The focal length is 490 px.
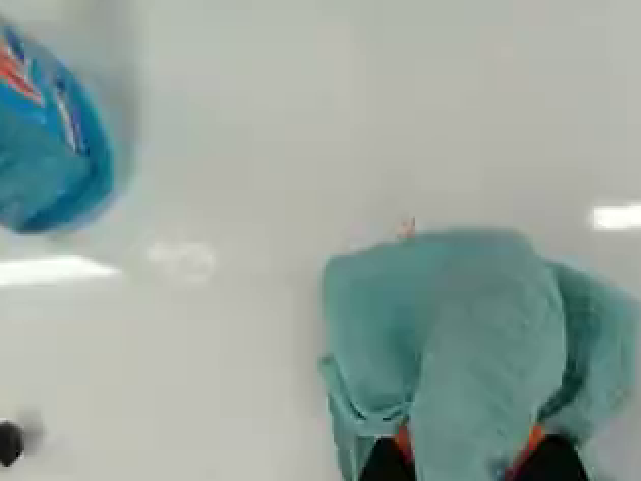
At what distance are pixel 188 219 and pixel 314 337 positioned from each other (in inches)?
3.50

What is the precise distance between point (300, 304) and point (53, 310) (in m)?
0.121

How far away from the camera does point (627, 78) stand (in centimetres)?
23.8

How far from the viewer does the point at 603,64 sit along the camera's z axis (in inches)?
9.61

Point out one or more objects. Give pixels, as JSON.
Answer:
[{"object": "green towel", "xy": [487, 308]}]

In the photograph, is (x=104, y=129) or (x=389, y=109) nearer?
(x=389, y=109)

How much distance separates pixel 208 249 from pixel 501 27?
0.189m

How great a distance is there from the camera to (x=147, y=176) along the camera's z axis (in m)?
0.292

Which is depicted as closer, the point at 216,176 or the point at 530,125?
the point at 530,125

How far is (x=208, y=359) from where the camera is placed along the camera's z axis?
0.821 feet

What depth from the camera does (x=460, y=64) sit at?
0.871 ft

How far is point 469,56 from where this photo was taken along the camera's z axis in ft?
0.872

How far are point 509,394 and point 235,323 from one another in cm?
16.0

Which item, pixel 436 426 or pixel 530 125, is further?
pixel 530 125

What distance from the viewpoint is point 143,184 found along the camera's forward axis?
11.47 inches

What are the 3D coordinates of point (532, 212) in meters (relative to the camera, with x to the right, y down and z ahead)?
(0.102, -0.016, 0.229)

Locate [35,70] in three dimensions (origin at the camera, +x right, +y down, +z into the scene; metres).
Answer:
(-0.116, -0.069, 0.267)

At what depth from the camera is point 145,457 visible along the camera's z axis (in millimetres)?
242
